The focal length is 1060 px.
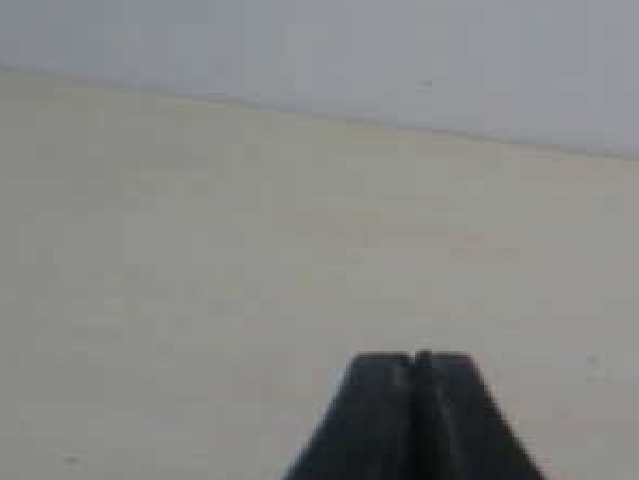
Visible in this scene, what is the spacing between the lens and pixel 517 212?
0.619m

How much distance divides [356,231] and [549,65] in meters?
0.188

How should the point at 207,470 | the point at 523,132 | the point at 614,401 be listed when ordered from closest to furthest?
the point at 207,470, the point at 614,401, the point at 523,132

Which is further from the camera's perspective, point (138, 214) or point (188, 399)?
point (138, 214)

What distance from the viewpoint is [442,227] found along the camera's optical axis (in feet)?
1.960

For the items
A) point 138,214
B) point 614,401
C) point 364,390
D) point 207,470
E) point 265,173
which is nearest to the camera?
point 364,390

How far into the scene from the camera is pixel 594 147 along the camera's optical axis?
696 millimetres

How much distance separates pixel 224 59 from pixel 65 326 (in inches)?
10.55

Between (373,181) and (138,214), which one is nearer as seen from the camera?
(138,214)

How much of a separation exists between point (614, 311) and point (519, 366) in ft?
0.254

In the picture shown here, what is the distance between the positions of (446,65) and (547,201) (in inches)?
4.58

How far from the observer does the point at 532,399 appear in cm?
47.0

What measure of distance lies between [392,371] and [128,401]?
0.358 m

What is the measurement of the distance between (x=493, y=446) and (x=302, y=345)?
402mm

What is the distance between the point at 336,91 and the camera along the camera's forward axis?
0.705 metres

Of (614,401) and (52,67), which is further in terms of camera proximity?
(52,67)

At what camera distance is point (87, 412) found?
447 millimetres

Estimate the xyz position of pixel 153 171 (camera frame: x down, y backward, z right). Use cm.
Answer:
(-4.1, -63.1, -9.7)

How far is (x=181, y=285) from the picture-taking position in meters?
0.529

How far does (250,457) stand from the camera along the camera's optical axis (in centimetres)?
42.9

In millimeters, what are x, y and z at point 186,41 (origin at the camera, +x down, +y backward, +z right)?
(-131, -704, -88)

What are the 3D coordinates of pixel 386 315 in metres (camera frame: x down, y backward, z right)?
(0.037, -0.519, 0.033)

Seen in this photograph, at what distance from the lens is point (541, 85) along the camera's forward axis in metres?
0.679
